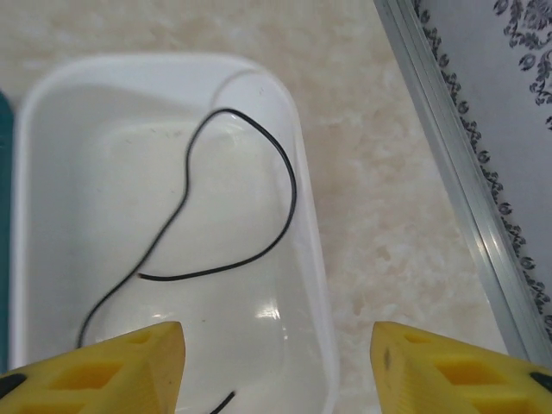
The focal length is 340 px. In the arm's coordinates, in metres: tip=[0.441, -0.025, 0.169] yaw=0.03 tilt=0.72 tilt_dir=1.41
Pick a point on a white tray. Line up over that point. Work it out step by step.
White tray: pixel (106, 125)
Spot straight below the gripper: (240, 314)
Error right in the image: about -0.103 m
Error up in the image: about 0.134 m
Image right, in the arm's axes = (cos(yaw), sin(yaw)) = (cos(0.03), sin(0.03)) = (1.000, 0.030)
Image up, in the arm's axes = (-sin(yaw), cos(yaw)) = (-0.030, 1.000)
Move = error right * image right + error up * image up = -0.103 * (1.000, 0.030) + 0.134 * (-0.030, 1.000) = (-0.107, 0.131) m
New position = tip + move = (0.441, -0.025) + (-0.107, 0.131) = (0.334, 0.106) m
Length of the move = sqrt((-0.107)^2 + 0.131^2) = 0.169 m
Already lined up (within 0.02 m)? 0.169 >= 0.02, so no
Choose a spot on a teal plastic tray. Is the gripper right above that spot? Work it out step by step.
Teal plastic tray: pixel (6, 116)
Spot straight below the gripper: (240, 314)
Error right in the image: about -0.138 m
Error up in the image: about 0.109 m
Image right, in the arm's axes = (cos(yaw), sin(yaw)) = (cos(0.03), sin(0.03)) = (1.000, 0.030)
Image up, in the arm's axes = (-sin(yaw), cos(yaw)) = (-0.030, 1.000)
Move = error right * image right + error up * image up = -0.138 * (1.000, 0.030) + 0.109 * (-0.030, 1.000) = (-0.141, 0.105) m
New position = tip + move = (0.441, -0.025) + (-0.141, 0.105) = (0.300, 0.080) m
Length of the move = sqrt((-0.141)^2 + 0.105^2) = 0.176 m
Lined up (within 0.02 m)? 0.176 >= 0.02, so no
